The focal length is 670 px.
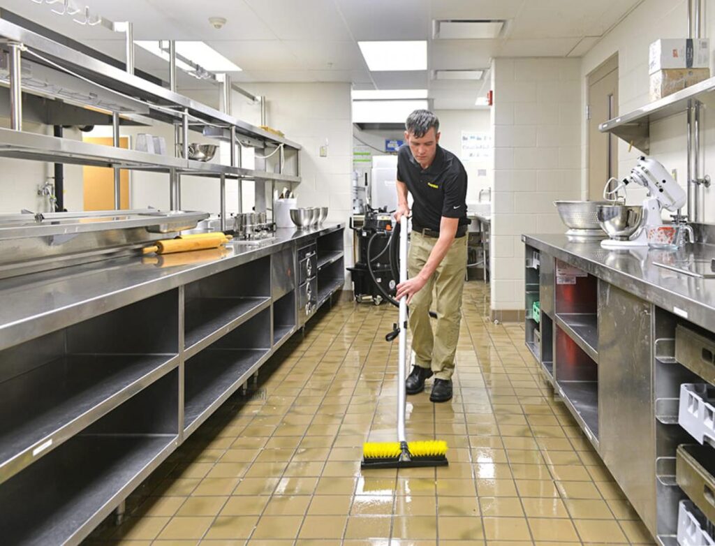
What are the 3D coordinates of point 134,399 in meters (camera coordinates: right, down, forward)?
(-0.87, 0.49, 2.61)

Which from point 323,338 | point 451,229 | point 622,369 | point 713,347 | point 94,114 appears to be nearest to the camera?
point 713,347

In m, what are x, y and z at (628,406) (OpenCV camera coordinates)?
(0.85, 0.42, 2.09)

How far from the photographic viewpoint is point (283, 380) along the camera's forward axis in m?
4.19

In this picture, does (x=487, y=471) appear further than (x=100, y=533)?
Yes

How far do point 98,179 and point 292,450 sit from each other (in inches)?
300

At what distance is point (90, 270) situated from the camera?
8.73 ft

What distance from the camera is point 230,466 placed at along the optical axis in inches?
110

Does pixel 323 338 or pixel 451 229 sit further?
pixel 323 338

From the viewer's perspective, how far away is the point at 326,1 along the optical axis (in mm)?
4711

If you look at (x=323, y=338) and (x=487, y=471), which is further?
(x=323, y=338)

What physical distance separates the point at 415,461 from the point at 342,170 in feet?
17.8

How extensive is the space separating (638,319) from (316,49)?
480cm

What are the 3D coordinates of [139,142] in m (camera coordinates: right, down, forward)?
(-1.23, -0.74, 3.77)

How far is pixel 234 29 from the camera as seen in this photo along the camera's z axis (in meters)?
5.38

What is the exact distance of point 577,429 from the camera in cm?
323

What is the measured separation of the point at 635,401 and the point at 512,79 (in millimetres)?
4689

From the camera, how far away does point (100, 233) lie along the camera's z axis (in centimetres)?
308

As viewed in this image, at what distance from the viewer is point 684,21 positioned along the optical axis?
3.80m

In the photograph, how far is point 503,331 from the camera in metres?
5.82

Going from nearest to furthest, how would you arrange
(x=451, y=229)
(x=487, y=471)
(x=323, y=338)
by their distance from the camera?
(x=487, y=471) → (x=451, y=229) → (x=323, y=338)

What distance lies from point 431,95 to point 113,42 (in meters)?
4.38

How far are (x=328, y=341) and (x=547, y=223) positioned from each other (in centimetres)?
240
